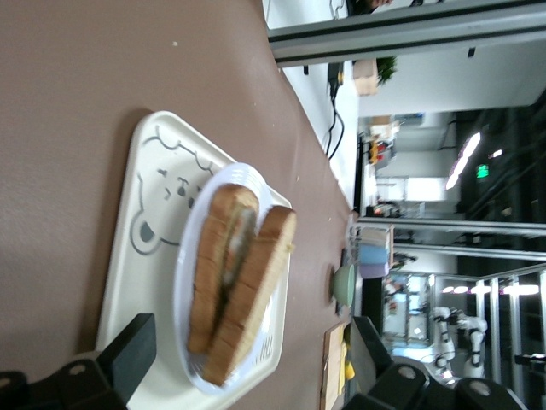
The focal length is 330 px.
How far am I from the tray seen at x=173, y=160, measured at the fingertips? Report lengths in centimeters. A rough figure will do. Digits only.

18

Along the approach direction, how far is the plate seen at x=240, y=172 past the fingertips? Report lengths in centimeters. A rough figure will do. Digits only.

16

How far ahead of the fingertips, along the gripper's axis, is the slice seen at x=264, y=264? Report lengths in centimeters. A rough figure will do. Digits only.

9

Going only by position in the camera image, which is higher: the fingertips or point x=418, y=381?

the fingertips

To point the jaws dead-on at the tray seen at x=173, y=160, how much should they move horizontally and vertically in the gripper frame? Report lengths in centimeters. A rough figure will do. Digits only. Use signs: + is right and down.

(-8, -9)

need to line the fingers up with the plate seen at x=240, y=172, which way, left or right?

left

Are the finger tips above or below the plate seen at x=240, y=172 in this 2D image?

below

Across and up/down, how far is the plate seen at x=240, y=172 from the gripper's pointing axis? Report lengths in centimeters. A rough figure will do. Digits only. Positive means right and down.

(-2, -8)

